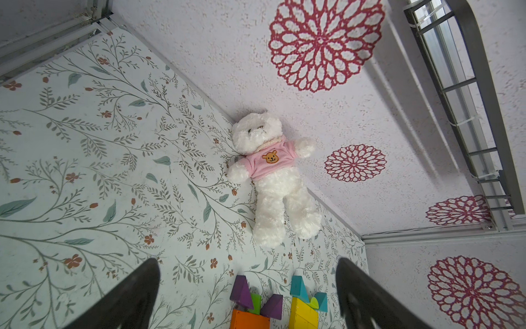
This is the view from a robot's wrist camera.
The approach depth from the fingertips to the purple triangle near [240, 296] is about 13.3 centimetres.
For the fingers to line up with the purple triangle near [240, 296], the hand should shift 1.9 centimetres to the left.
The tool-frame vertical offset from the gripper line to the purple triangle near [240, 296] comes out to 26.5 centimetres down.
